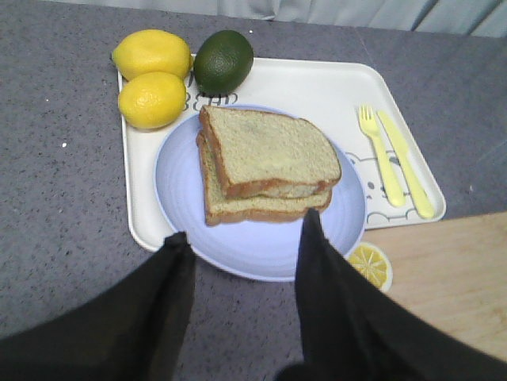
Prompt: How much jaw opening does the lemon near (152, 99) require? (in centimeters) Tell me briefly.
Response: The width across the lemon near (152, 99) works out to 7.0 cm.

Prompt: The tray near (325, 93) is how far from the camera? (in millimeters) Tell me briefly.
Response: Measured from the camera, the tray near (325, 93) is 549 mm away.

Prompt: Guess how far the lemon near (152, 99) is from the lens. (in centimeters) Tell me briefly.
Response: The lemon near (152, 99) lies at roughly 40.5 cm from the camera.

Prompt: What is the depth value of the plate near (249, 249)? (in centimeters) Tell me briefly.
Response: From the lens, the plate near (249, 249) is about 37.2 cm away.

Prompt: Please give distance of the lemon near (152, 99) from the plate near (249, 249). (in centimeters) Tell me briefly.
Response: Going straight from the lemon near (152, 99) to the plate near (249, 249) covers 18.3 cm.

